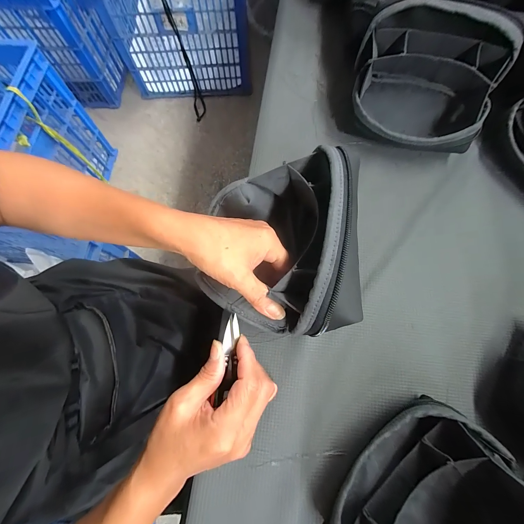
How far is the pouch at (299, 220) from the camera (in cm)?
21.1
